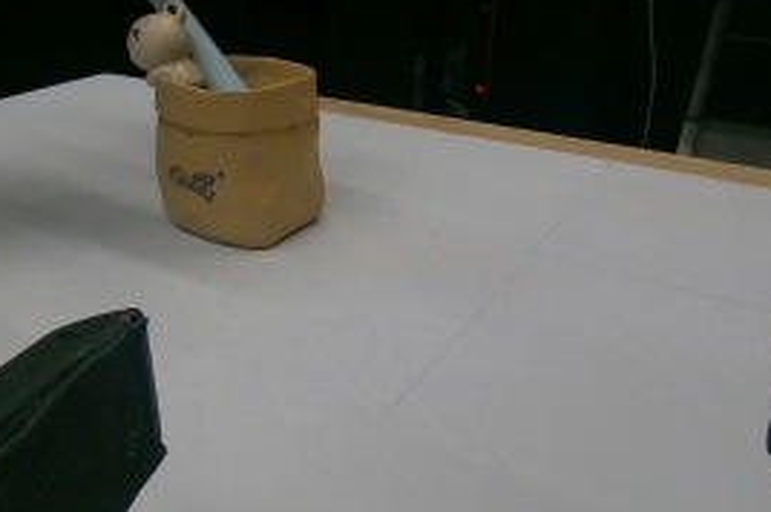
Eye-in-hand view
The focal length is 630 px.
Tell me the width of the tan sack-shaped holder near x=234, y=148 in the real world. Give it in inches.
Approx. 3.0 inches.
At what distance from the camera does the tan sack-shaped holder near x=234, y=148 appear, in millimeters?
Approx. 281 millimeters.
